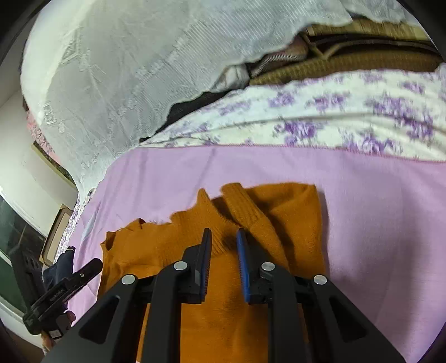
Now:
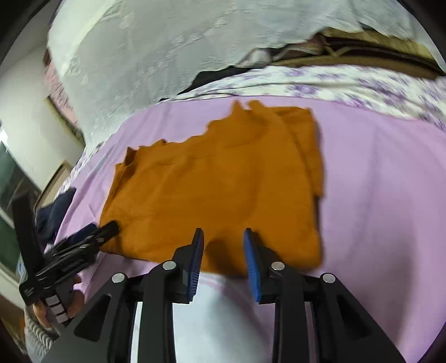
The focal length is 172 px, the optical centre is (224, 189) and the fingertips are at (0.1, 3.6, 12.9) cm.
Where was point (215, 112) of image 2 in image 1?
[192, 170]
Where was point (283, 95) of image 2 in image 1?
[270, 142]
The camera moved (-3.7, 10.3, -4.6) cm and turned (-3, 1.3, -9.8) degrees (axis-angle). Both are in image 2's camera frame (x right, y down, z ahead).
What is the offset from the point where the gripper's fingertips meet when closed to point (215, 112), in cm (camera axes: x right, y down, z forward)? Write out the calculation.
Same point in image 1: (192, 170)
Lens distortion: too large to triangulate
Estimated depth ~ 31.8 cm
Right of the camera ~ -1.8 cm
Down from the camera ~ -15.4 cm
From the fingertips = (right, down, depth) - fingertips = (-1.8, -15.4, 31.8) - (0.1, 3.6, 12.9) = (-1.9, -19.0, 18.9) cm
Between the fingers? no
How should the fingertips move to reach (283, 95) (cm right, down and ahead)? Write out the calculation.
Same point in image 1: (270, 142)
Lens distortion: too large to triangulate
Estimated depth ~ 25.4 cm
Right of the camera ~ 10.2 cm
Down from the camera ~ -16.5 cm
From the fingertips = (right, down, depth) - fingertips = (10.2, -16.5, 25.4) - (0.1, 3.6, 12.9) = (10.1, -20.1, 12.5) cm
Between the fingers? no
